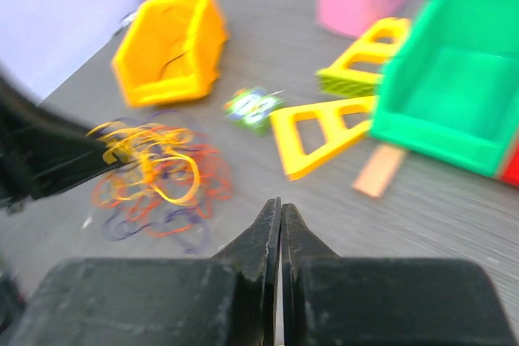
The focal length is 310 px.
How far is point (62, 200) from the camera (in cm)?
42.5
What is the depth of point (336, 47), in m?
0.437
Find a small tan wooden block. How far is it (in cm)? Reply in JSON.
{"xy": [377, 174], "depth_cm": 30.8}
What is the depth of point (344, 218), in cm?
30.7
